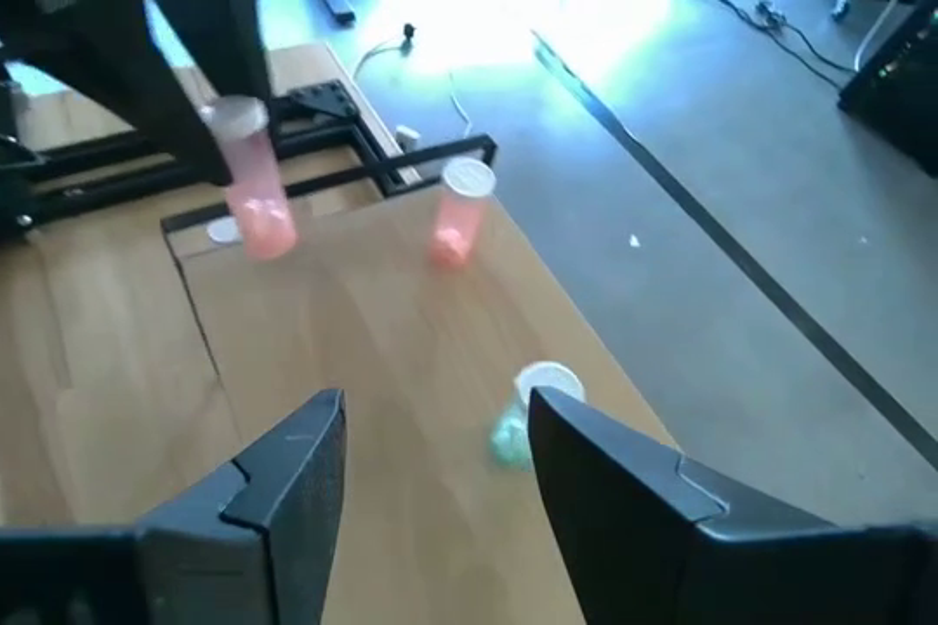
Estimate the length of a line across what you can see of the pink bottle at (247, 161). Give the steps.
True size ≈ 6.7 cm
Edge pixels: (228, 95), (276, 256)
Size in pixels = √((276 − 228)² + (256 − 95)²) = 168 px
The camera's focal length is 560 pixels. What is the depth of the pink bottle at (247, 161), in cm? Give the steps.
Distance = focal length × true size / size in pixels = 560 × 6.7 / 168 = 22.3 cm
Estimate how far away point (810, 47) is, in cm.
239.3
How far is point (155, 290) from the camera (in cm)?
47.8
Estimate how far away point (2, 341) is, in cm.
43.9
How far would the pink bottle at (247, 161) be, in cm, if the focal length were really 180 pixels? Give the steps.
Distance = focal length × true size / size in pixels = 180 × 6.7 / 168 = 7.2 cm
